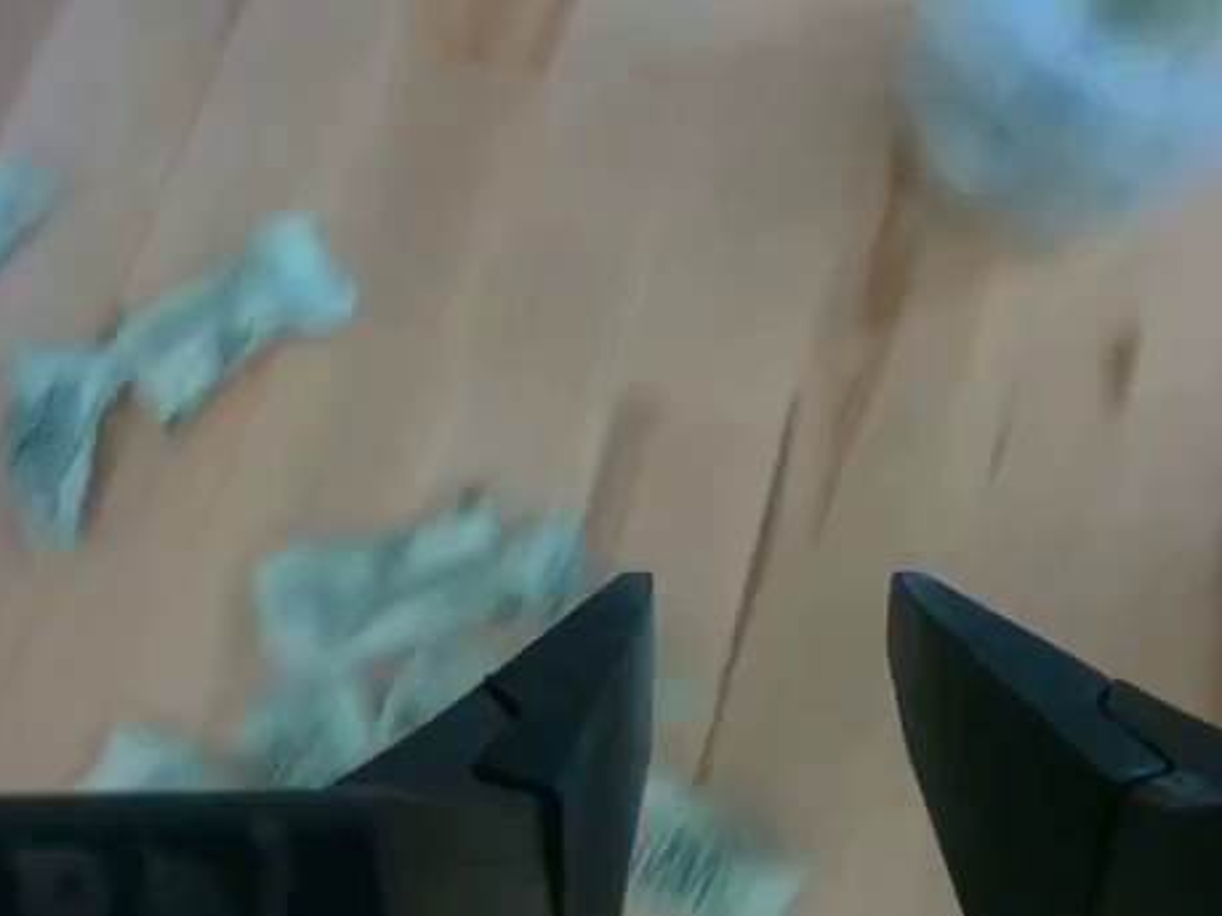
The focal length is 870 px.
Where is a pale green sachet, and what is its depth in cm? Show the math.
Position in the image: (283, 294)
Edge pixels: (131, 374), (332, 259)
Span in the image = sqrt((332 - 131)^2 + (374 - 259)^2) = 232 px
True span ≈ 5.6 cm
Distance = focal length * true span / span in the image = 870 * 5.6 / 232 = 21.0 cm
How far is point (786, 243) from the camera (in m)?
0.234
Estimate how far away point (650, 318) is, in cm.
22.8
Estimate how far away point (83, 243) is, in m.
0.222
